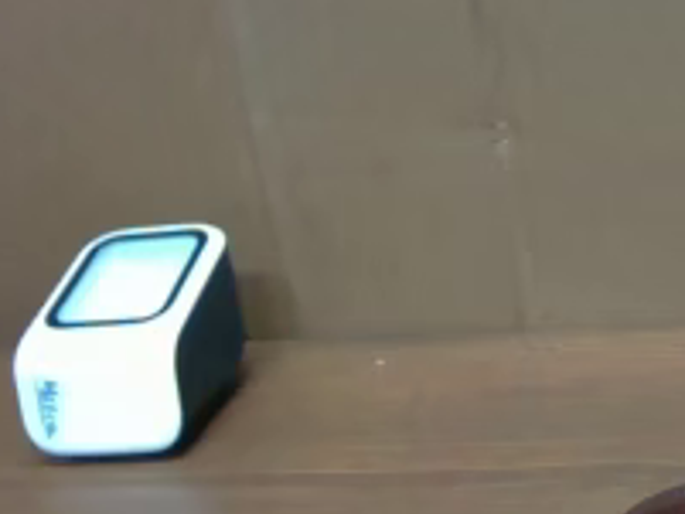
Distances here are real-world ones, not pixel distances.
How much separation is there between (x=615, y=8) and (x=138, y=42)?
0.906 ft

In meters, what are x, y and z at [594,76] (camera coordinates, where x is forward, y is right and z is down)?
(0.578, 0.133, -0.095)

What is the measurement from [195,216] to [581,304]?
0.24 m

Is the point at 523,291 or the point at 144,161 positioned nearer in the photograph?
the point at 523,291

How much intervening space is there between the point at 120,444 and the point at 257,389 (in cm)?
8.8

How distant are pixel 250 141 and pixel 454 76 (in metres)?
0.13

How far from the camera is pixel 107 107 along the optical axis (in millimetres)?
702

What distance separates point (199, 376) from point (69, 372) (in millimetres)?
63

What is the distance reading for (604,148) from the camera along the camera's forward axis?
589 millimetres

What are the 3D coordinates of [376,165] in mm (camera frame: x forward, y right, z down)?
(646, 22, -52)

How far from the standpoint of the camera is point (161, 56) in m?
0.67

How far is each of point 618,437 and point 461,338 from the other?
163 millimetres

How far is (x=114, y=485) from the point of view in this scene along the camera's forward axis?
567 millimetres

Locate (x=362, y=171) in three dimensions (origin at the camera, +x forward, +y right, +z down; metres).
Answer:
(0.651, 0.015, -0.048)

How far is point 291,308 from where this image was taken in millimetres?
704

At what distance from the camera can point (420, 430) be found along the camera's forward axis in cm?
55.2

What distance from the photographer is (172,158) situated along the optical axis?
69.8 centimetres

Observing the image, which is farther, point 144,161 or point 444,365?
point 144,161

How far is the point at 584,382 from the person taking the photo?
22.14 inches

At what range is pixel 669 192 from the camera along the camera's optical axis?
1.914 ft
